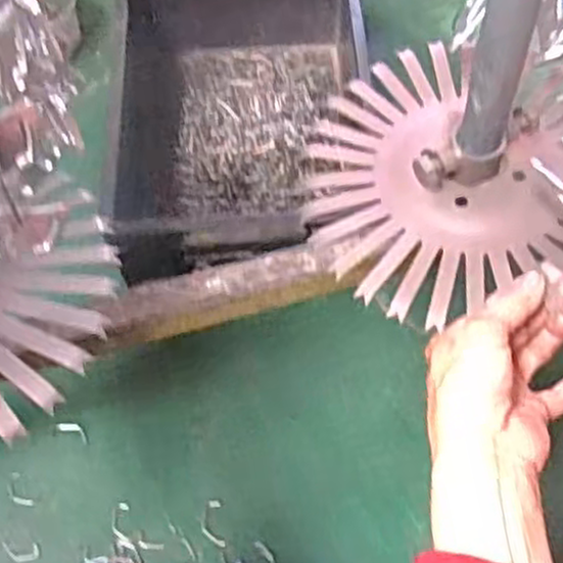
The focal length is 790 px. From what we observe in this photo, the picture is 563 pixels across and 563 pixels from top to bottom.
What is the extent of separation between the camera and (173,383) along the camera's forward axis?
70.7 cm

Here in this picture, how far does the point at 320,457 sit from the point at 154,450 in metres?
0.141

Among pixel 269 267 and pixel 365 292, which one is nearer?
pixel 365 292

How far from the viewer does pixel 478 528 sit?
0.366 m

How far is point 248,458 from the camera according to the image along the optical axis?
2.222 ft

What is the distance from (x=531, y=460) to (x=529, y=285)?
9.7cm

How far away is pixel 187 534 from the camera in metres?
0.643

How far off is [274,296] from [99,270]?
19.6 centimetres

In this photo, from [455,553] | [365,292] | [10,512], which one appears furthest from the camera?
[10,512]

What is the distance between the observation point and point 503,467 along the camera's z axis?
0.374 meters

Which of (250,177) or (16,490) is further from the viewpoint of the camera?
(250,177)

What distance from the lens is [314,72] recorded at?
33.67 inches

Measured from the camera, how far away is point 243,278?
58.0 cm

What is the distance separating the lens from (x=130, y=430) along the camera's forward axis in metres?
0.686

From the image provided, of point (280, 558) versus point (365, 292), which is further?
point (280, 558)

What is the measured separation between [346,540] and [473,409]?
0.947 ft

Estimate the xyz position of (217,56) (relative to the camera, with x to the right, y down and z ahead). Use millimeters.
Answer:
(-73, -254, 893)

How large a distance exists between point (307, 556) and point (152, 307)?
0.783 ft

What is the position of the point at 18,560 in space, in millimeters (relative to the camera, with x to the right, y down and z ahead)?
(-210, 223, 637)

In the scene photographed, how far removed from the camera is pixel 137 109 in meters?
0.810

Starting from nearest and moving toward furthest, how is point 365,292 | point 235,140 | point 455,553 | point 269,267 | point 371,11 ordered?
point 455,553 → point 365,292 → point 269,267 → point 235,140 → point 371,11

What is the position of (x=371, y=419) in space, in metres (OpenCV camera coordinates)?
(0.077, 0.118, 0.680)

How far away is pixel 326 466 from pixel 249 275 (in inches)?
7.56
